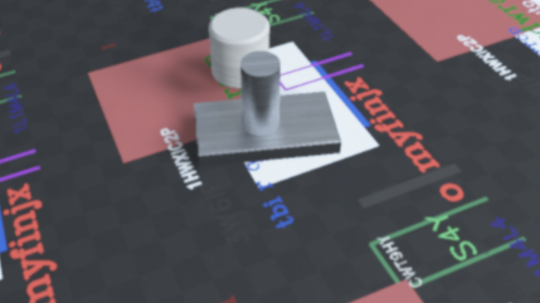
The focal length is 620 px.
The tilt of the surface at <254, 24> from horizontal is 0°.
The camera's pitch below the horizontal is 48°.
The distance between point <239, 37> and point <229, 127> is 4 centimeters.
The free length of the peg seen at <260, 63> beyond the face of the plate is 3 centimeters.
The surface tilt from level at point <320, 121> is 0°.
